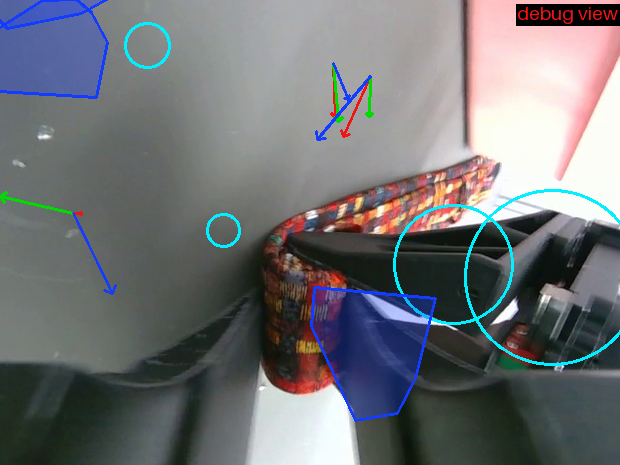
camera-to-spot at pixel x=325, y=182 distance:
16.3 cm.
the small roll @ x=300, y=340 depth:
12.2 cm.
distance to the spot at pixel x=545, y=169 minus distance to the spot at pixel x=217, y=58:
20.6 cm.
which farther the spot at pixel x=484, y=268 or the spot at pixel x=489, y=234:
The spot at pixel x=489, y=234.
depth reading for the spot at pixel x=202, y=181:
10.6 cm.
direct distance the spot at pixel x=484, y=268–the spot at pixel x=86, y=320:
10.2 cm.
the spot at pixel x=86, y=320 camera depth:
9.1 cm.
